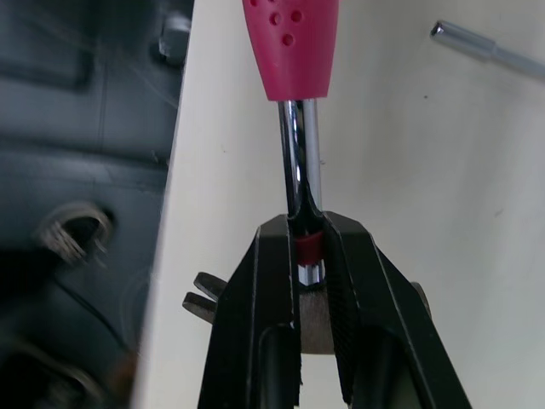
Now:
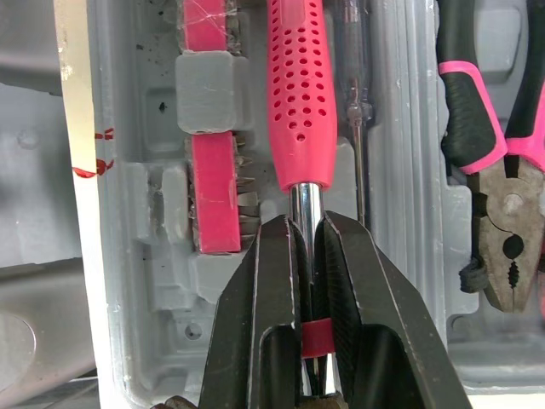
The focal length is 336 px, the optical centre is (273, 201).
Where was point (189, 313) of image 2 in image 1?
out of view
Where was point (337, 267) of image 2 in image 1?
on the gripper
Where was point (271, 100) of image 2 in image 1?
out of view
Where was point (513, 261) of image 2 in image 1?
out of view
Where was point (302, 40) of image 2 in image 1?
out of view
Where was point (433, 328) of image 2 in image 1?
on the gripper
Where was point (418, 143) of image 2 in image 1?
out of view
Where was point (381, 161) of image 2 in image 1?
out of view
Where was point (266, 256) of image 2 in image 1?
on the gripper
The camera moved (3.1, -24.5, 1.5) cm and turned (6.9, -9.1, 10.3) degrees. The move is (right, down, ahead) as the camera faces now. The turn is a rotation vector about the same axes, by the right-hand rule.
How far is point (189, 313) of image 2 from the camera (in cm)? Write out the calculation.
In image 1: out of view, so can't triangulate
Depth ≈ 13.5 cm
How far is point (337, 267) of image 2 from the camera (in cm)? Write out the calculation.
In image 1: it moves with the camera, so can't triangulate
Depth ≈ 7.1 cm
